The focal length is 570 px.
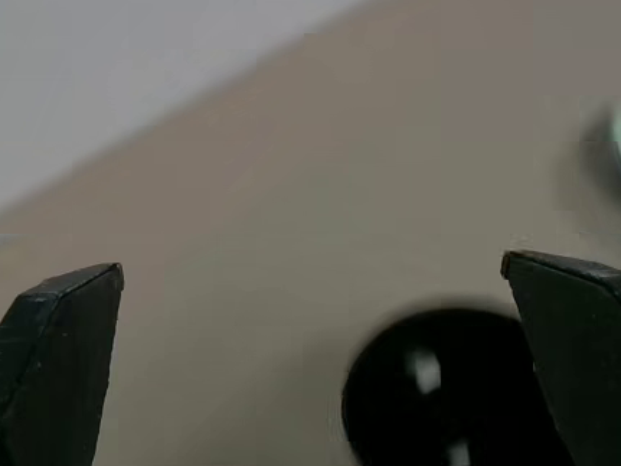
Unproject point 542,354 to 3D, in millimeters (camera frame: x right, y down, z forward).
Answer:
(37, 20, 96)

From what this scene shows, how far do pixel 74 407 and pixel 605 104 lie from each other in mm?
503

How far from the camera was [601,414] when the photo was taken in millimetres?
80

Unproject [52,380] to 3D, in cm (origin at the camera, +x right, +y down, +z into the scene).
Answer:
(-3.2, 1.9, 6.9)

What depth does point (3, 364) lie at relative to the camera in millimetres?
64

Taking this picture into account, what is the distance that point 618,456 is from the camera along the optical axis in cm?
7.7

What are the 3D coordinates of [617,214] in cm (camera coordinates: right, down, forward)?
(20.4, -1.3, 39.6)

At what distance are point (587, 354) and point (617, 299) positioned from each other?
10 mm

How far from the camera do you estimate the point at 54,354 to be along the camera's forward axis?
7.0cm

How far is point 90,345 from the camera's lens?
8.5 centimetres

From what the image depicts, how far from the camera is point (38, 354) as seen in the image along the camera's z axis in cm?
6.6

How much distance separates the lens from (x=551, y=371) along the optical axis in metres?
0.093

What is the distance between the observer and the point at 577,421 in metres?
0.086

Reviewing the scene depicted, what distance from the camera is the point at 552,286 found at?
0.300 feet
